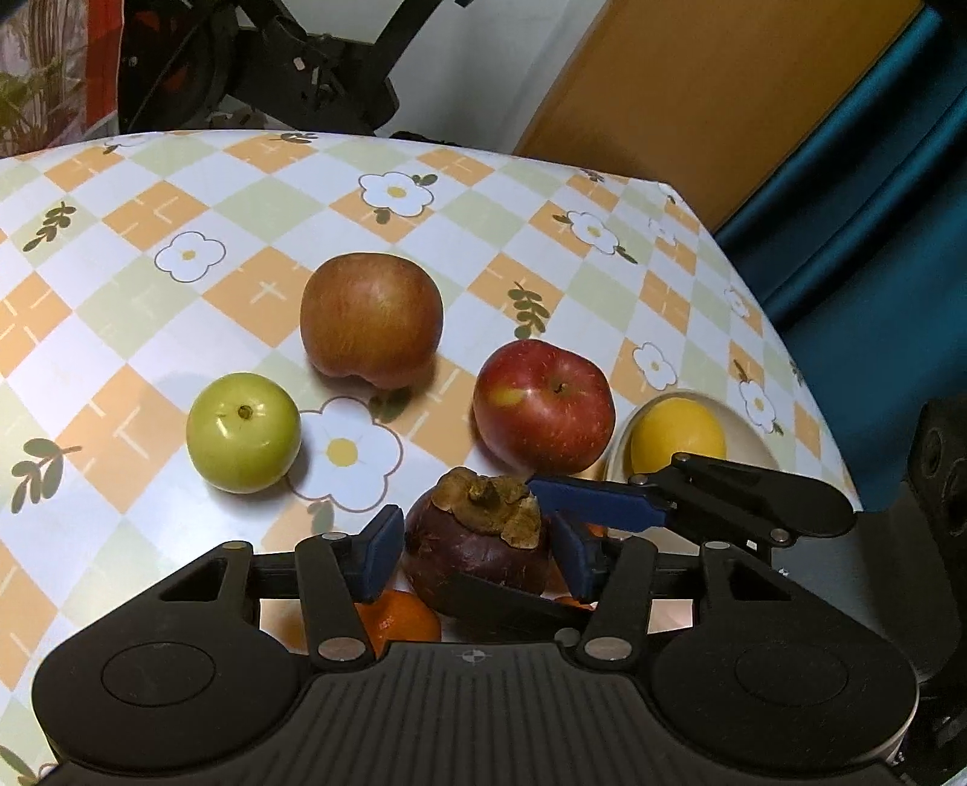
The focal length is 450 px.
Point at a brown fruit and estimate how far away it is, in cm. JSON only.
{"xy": [370, 315], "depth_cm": 17.1}
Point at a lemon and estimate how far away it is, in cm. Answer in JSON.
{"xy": [676, 424], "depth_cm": 21.5}
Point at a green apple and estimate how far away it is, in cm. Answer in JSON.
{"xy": [243, 432], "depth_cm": 14.3}
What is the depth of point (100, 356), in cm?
16.1
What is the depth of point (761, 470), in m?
0.162
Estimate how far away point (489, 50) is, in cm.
82.5
